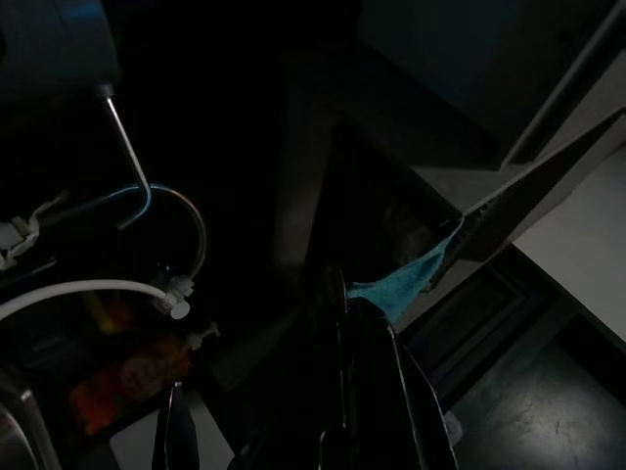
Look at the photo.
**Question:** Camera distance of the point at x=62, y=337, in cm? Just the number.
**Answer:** 59.2

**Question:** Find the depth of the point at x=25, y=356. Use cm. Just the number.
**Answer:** 57.4

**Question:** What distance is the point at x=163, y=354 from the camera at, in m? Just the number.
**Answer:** 0.671

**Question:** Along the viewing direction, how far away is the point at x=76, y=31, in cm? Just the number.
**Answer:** 25.1

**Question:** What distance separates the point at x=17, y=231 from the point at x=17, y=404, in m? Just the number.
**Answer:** 0.279

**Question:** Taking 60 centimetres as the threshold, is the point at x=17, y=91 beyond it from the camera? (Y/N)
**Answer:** N

